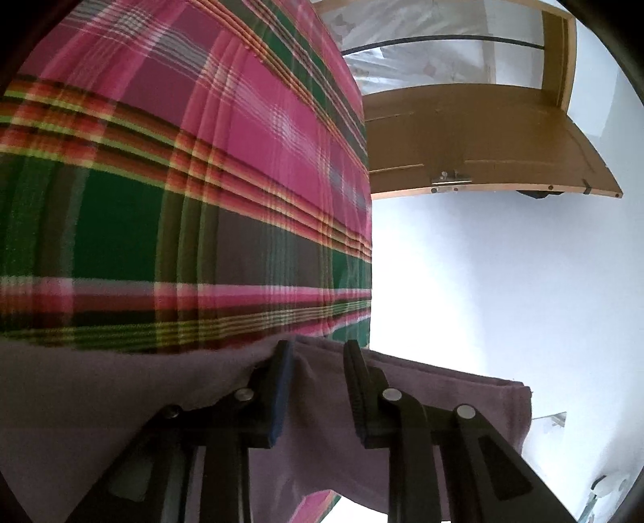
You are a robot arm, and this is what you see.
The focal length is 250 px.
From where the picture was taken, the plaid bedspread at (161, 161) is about 8 cm away.
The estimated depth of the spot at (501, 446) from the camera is 5 cm.
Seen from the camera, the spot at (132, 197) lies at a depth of 7 cm.
